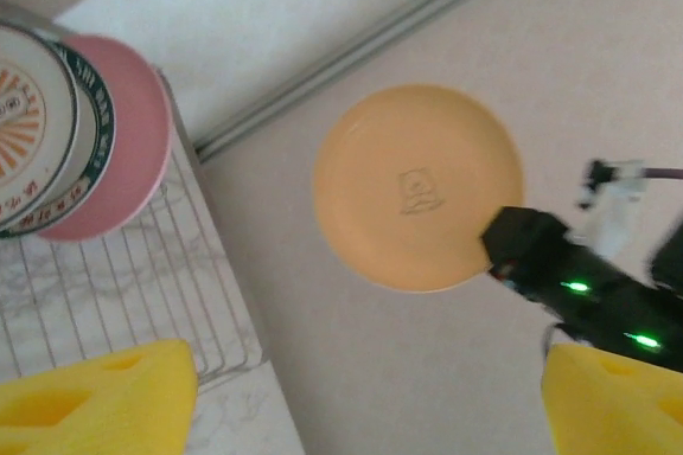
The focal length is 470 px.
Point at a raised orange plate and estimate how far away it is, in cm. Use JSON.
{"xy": [416, 188], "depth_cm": 45.9}
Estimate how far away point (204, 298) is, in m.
0.658
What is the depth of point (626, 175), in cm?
34.3
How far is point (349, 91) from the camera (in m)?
0.751
